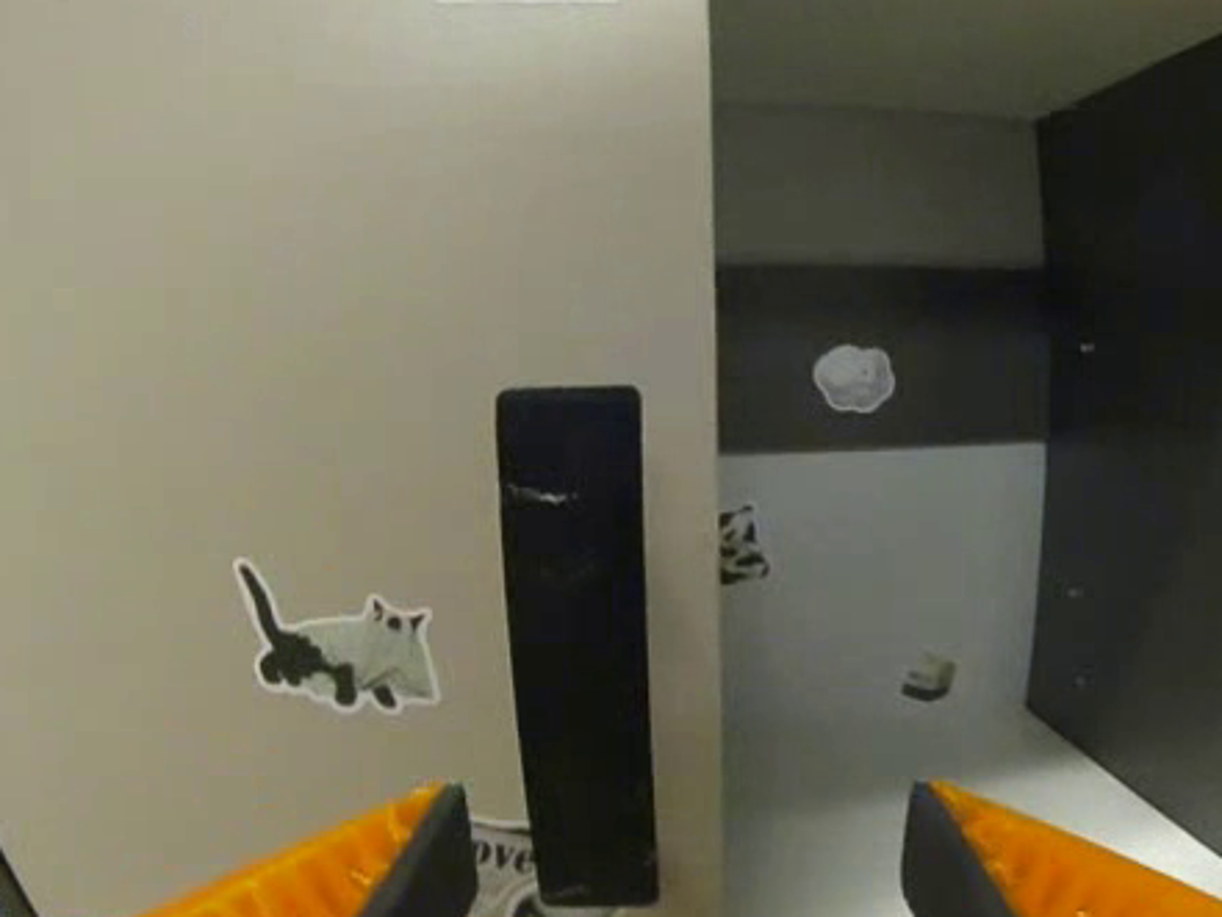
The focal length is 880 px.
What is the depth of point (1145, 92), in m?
0.415
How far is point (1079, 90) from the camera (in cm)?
46.5
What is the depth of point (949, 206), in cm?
55.5
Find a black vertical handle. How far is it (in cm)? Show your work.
Location: (577, 649)
Opposite edges: (511, 651), (647, 646)
Apparent span = sqrt((647 - 511)^2 + (651 - 646)^2) = 136 px
Actual span ≈ 2.9 cm
Distance = focal length * actual span / apparent span = 880 * 2.9 / 136 = 18.8 cm
